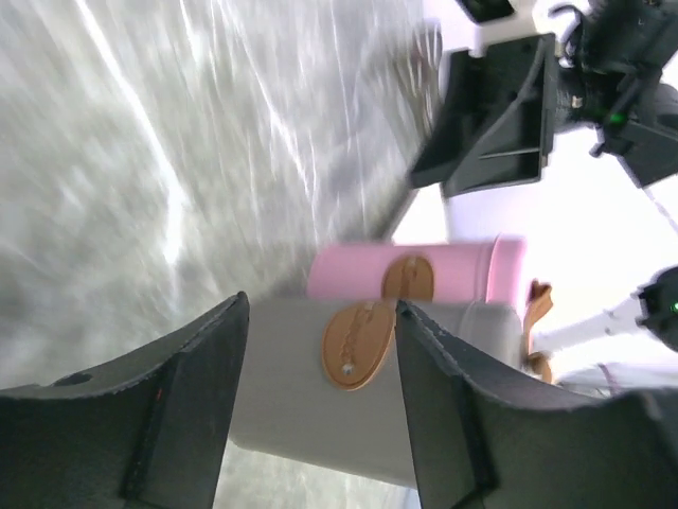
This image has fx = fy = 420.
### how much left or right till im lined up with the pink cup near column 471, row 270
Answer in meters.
Right 0.098 meters.

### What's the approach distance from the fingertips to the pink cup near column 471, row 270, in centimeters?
About 9.6 centimeters.

